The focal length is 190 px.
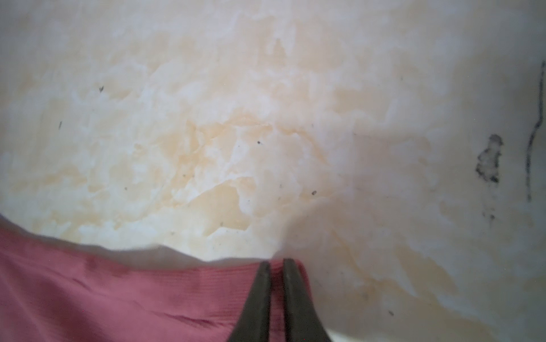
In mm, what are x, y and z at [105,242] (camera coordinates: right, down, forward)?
(-124, 51, 140)

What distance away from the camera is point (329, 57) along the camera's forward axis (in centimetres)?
12.3

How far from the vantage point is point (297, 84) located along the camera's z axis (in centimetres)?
12.5

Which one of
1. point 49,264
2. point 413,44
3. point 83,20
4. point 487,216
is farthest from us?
point 83,20

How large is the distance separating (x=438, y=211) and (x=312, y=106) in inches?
3.37

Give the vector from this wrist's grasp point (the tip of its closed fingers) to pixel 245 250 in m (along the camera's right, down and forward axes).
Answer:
(-0.018, -0.005, 0.020)

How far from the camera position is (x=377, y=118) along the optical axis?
0.361 feet

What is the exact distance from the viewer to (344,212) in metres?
0.106

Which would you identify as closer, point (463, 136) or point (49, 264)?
point (463, 136)

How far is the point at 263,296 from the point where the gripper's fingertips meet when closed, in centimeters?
2.0

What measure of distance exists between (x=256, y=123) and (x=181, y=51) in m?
0.090

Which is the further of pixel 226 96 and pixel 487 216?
pixel 226 96

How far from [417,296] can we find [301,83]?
0.125m

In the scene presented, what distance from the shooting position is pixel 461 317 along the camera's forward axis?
0.088 meters

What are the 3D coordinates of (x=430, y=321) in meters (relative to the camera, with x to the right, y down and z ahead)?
(0.074, 0.067, 0.090)

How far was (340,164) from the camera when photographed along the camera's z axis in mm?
111

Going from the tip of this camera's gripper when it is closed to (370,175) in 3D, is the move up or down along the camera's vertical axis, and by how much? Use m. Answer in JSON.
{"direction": "up", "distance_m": 0.047}

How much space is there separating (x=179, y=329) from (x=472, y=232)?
0.165 m

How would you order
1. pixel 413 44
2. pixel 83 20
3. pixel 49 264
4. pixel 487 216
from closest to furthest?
pixel 487 216
pixel 413 44
pixel 49 264
pixel 83 20

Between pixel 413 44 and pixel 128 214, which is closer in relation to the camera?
pixel 413 44

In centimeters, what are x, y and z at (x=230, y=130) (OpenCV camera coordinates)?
(-3.0, -2.4, 13.1)

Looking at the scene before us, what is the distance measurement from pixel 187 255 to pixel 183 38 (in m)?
0.154

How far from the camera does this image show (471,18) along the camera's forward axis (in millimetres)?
107

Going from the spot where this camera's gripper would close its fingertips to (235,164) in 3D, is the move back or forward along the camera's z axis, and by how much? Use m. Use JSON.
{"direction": "forward", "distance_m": 0.031}

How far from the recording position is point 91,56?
17.7cm

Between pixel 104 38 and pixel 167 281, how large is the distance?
0.208m

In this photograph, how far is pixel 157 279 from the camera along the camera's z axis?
119 mm
